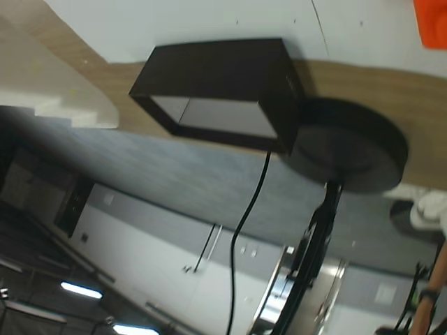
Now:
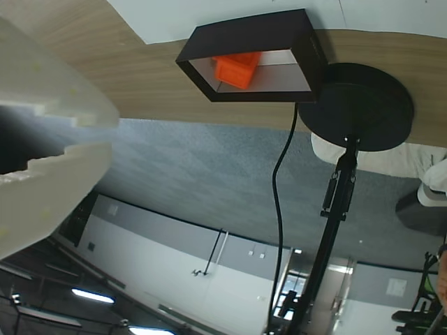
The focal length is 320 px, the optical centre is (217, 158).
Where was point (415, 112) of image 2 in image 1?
[409, 156]
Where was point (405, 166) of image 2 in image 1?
[399, 186]
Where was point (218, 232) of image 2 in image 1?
[212, 226]
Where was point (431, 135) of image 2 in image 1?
[426, 179]
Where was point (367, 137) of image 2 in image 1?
[352, 181]
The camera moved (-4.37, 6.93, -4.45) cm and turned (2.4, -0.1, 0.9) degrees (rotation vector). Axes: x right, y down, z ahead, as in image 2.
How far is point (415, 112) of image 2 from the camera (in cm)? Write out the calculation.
Match in image 1: (409, 156)
Lens distortion: too large to triangulate
Depth ≈ 35.1 cm
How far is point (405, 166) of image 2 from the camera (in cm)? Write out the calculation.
Match in image 1: (399, 186)
Lens distortion: too large to triangulate
Depth ≈ 72.8 cm
